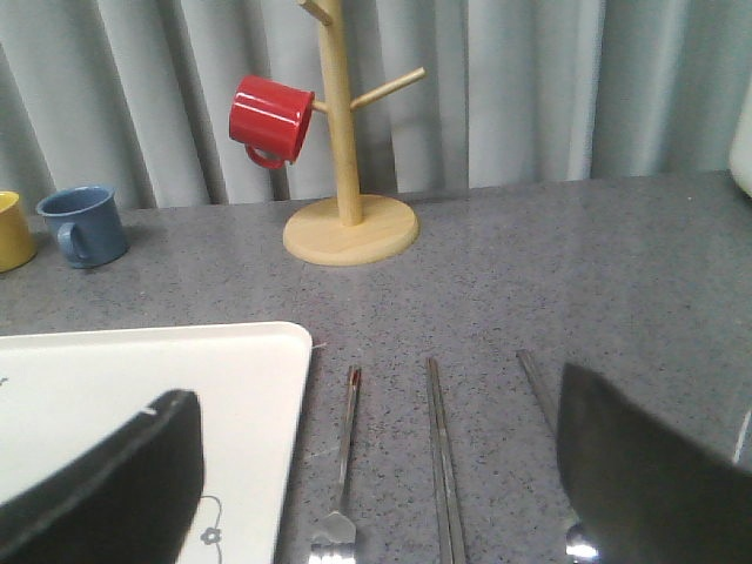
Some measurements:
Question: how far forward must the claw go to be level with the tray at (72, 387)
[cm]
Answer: The tray at (72, 387) is 29.0 centimetres ahead.

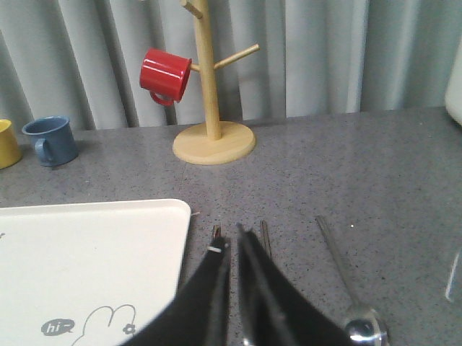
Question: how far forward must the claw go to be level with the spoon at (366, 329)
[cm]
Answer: The spoon at (366, 329) is 14.7 centimetres ahead.

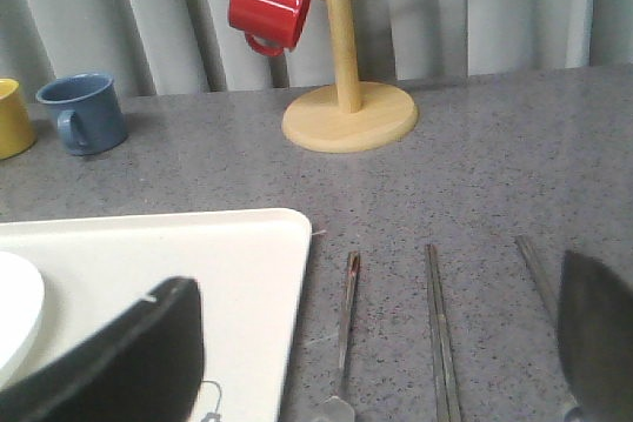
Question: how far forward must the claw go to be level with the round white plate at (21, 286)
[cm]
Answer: The round white plate at (21, 286) is 26.5 centimetres ahead.

